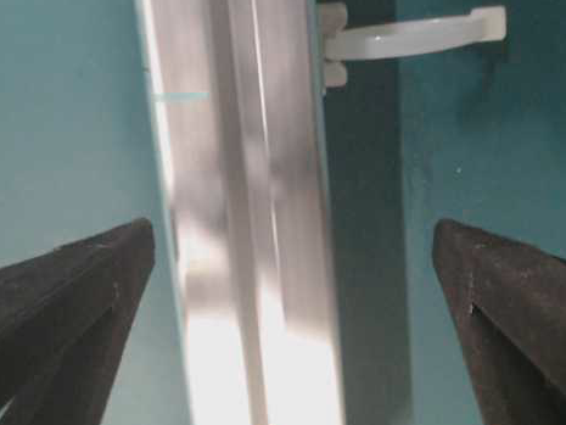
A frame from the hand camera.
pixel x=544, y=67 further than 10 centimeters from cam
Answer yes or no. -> yes
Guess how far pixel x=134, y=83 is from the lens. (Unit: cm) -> 18.9 centimeters
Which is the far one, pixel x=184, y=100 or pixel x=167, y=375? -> pixel x=167, y=375
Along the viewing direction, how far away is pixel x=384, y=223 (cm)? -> 20.2 centimeters
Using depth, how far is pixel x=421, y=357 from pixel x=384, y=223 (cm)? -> 4.0 centimeters
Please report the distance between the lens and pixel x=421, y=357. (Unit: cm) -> 21.4 centimeters
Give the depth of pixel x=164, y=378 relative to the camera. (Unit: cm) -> 21.4 centimeters
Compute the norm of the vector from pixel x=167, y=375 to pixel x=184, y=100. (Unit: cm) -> 9.9 centimeters
